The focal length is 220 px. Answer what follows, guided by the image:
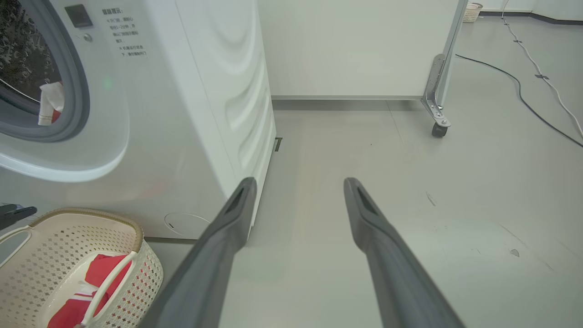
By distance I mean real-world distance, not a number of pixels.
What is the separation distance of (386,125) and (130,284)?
33.63 inches

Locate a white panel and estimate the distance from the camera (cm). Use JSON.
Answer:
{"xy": [355, 45], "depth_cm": 74.0}

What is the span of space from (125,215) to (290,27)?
2.294 ft

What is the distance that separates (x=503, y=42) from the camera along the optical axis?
1485 millimetres

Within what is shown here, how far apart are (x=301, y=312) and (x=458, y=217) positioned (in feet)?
1.445

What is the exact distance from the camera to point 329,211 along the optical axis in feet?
1.865

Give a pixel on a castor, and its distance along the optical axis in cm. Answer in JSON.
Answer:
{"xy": [438, 130], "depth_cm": 75.9}

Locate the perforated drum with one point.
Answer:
(23, 45)

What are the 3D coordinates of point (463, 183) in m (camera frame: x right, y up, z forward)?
(0.486, -0.058, 0.615)

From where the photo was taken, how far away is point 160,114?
271 mm

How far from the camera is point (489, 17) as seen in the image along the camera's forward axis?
198.6 centimetres

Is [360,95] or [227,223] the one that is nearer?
[227,223]

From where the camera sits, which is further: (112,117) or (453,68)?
(453,68)

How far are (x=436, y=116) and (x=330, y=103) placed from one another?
15.74 inches

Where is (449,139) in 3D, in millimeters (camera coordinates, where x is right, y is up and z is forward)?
(551, 82, 761)

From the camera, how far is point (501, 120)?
82.7cm

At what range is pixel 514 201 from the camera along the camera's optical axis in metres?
0.563

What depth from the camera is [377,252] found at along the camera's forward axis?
0.230 ft

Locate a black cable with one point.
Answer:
(519, 88)

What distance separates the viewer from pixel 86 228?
1.505 ft

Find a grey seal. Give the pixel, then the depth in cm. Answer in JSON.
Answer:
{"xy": [78, 91], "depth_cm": 27.5}

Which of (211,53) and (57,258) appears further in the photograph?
(57,258)
